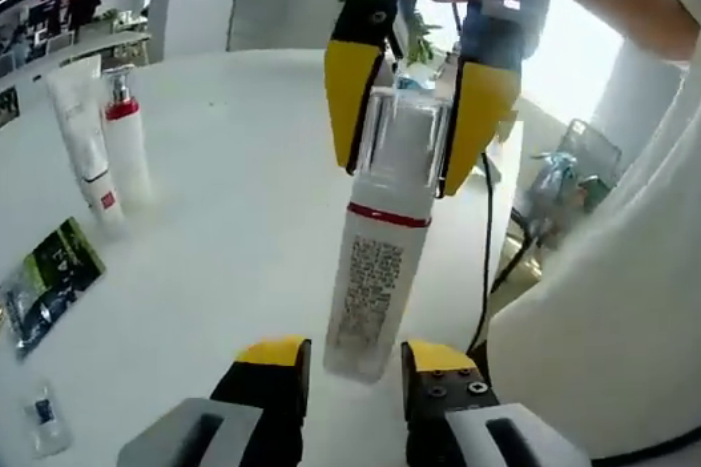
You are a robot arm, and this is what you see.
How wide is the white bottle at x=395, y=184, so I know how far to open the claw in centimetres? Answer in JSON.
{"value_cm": 2.6}
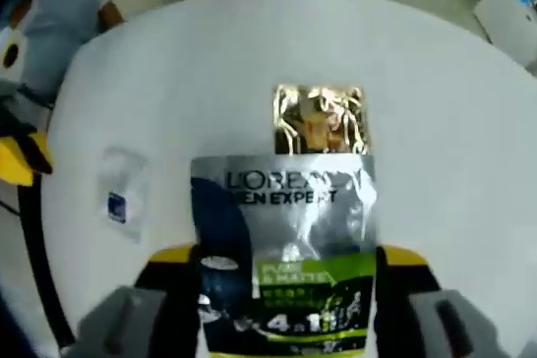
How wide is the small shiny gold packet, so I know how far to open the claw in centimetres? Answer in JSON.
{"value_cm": 6.1}
